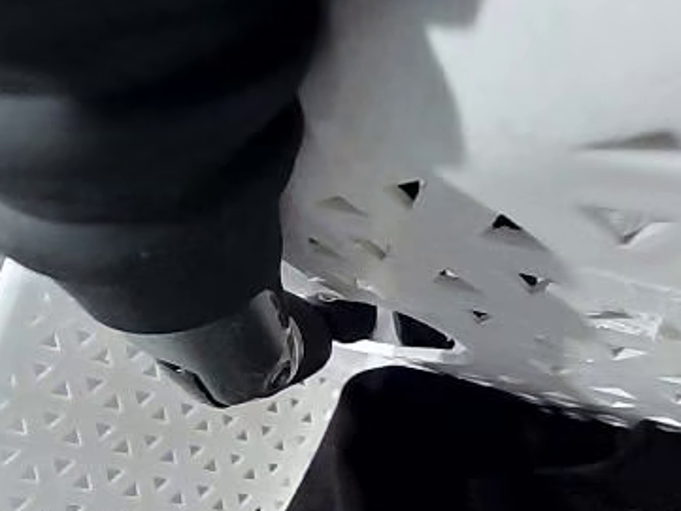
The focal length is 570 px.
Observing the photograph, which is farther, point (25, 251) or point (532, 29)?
point (25, 251)

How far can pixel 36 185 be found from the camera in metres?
0.06

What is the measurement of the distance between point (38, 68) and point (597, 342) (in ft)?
0.27

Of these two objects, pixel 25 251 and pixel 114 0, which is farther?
pixel 25 251

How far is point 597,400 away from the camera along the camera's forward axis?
0.399 feet

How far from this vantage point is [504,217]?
6.8 centimetres

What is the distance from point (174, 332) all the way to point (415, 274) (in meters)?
0.04

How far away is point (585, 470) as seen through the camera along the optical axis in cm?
13.4

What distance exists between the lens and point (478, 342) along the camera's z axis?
111mm

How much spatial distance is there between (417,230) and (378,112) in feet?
0.07

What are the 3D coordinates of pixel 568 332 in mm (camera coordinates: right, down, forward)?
(38, 13, 90)

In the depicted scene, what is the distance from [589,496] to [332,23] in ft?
0.42

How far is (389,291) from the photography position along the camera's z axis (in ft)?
0.33

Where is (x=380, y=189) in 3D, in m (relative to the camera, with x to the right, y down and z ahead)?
(0.005, -0.008, 0.073)

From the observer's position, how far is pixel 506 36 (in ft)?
0.15

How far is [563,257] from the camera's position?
0.07 metres

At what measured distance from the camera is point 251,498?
0.24m

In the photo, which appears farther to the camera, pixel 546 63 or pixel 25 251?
pixel 25 251

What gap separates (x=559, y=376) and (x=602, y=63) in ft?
0.29

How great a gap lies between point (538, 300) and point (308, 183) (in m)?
0.04

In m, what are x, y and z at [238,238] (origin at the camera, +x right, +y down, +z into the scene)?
(-0.011, -0.002, 0.069)
